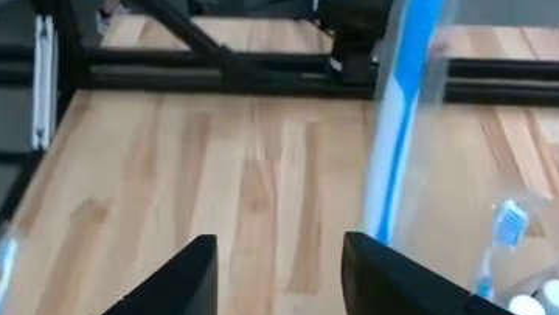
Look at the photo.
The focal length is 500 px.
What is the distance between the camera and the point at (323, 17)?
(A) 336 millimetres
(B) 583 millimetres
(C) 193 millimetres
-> (B)
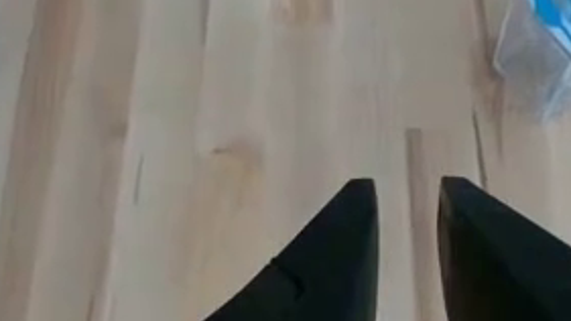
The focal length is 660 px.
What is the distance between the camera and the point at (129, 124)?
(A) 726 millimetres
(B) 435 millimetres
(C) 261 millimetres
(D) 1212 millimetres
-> (B)
